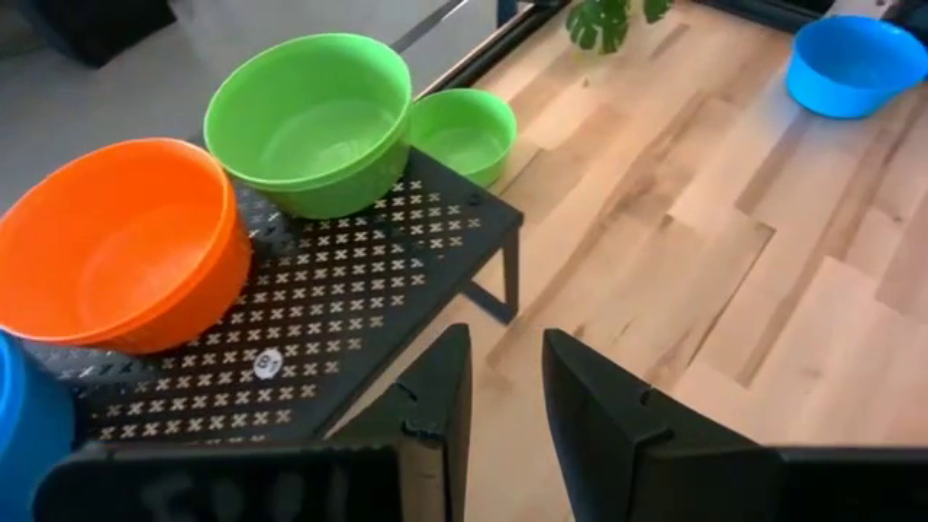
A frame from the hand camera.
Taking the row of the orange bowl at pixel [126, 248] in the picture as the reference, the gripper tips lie below it.
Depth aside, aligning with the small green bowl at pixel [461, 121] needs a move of 1.9 cm left and 2.9 cm up.
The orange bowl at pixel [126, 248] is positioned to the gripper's left.
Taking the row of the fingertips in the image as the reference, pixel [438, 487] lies below it.
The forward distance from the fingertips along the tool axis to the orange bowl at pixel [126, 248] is 16.2 cm.
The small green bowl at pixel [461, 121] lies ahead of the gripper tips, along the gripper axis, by 43.9 cm.
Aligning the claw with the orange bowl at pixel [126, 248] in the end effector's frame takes 21.1 cm left and 2.8 cm down.
